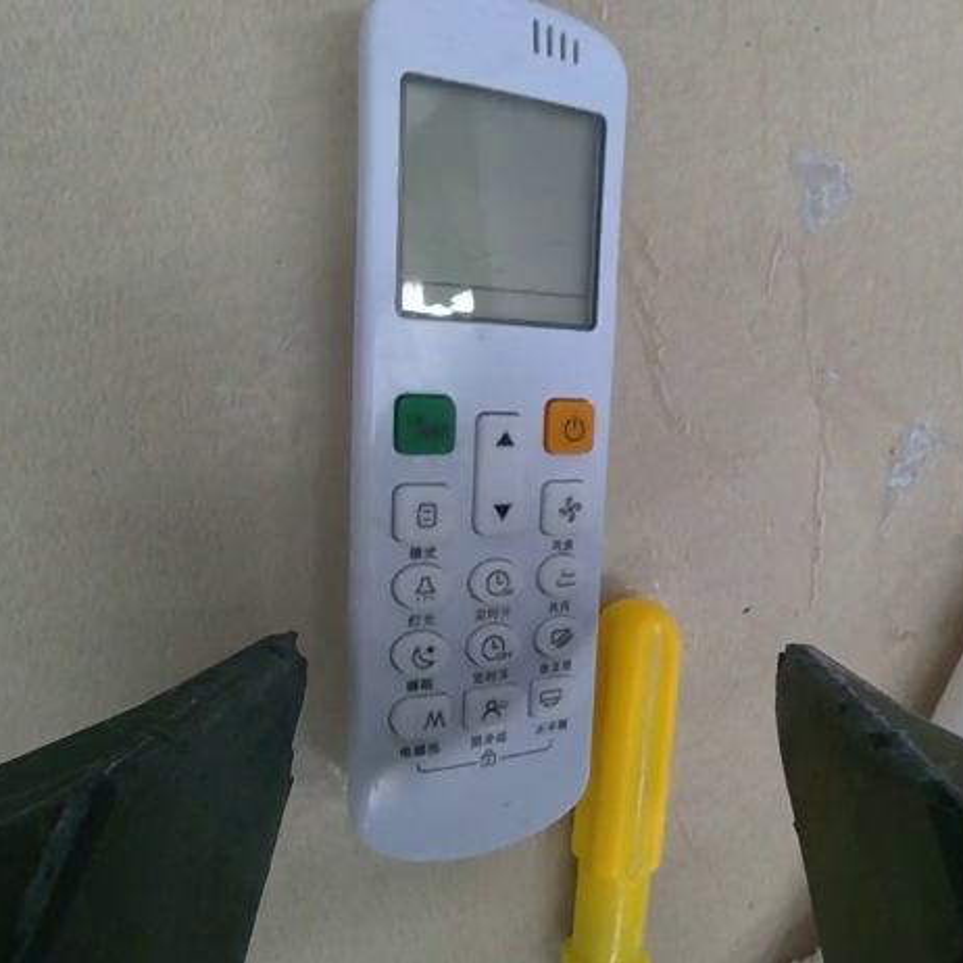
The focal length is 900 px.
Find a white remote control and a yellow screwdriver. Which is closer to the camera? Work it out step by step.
White remote control: at (492, 78), depth ≈ 13.9 cm
Yellow screwdriver: at (622, 811), depth ≈ 18.1 cm
Comparison: 13.9 < 18.1
Closer to the camera: white remote control
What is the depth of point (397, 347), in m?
0.139
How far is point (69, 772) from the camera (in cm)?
8.6
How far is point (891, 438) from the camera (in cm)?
21.8
